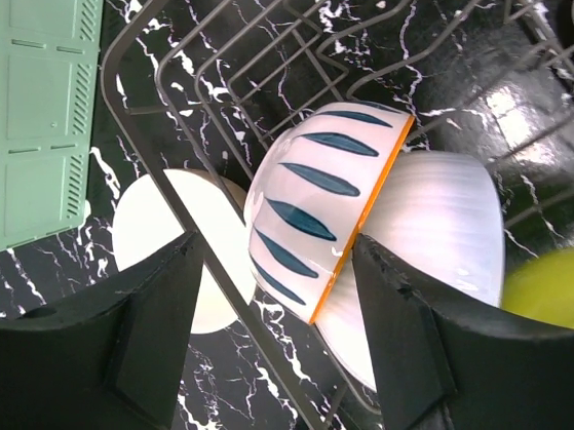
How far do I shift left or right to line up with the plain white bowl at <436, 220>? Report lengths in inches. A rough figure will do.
Probably 2 inches to the right.

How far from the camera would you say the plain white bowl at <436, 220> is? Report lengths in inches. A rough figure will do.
It's roughly 6 inches from the lens.

